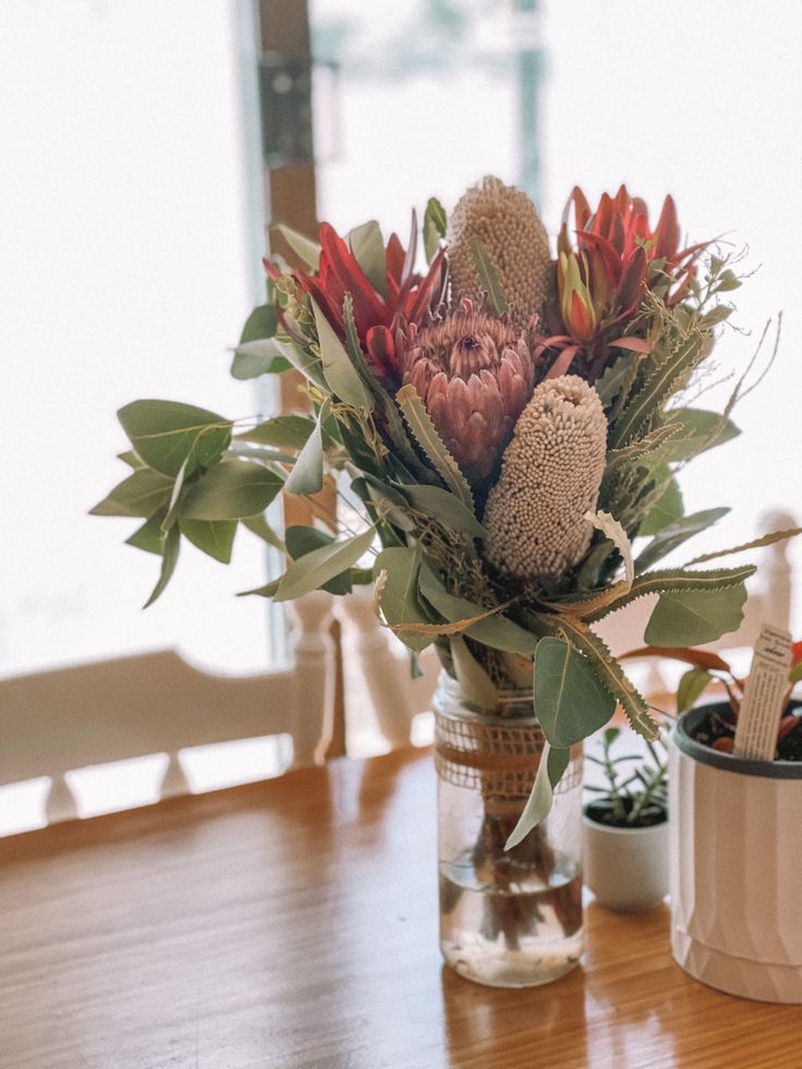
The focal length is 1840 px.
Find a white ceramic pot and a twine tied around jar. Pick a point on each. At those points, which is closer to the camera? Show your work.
White ceramic pot: at (626, 864), depth ≈ 123.9 cm
Twine tied around jar: at (494, 755), depth ≈ 111.6 cm
Comparison: 111.6 < 123.9
Answer: twine tied around jar
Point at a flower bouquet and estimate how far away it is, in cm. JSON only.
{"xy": [475, 488], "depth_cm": 105.6}
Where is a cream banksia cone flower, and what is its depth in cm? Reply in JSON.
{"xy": [547, 482], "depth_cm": 99.8}
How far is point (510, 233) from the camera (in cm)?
107.3
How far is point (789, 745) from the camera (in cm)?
115.3
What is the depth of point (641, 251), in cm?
104.9
